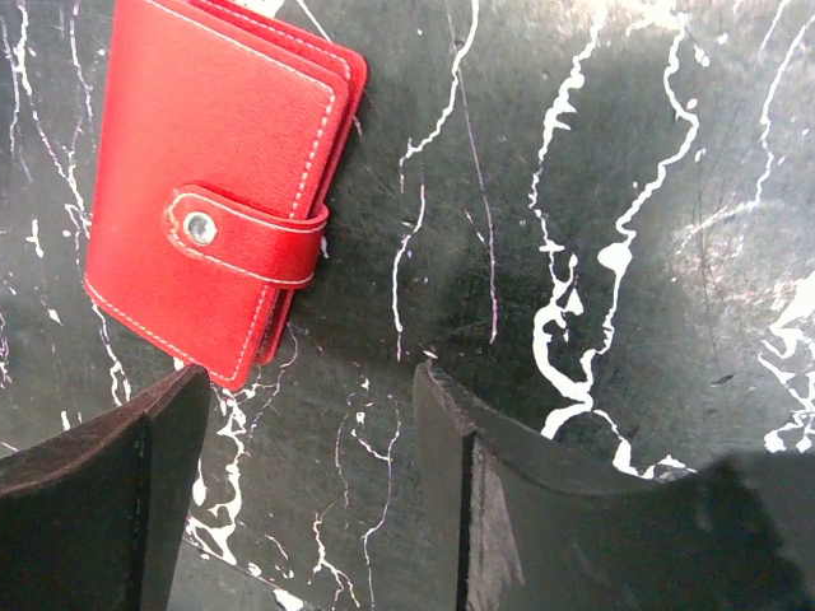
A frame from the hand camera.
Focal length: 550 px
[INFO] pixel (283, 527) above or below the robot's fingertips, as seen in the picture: Below.
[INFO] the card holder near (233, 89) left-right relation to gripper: Left.
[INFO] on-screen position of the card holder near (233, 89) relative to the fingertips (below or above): Above.
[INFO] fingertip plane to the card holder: 0.050m.
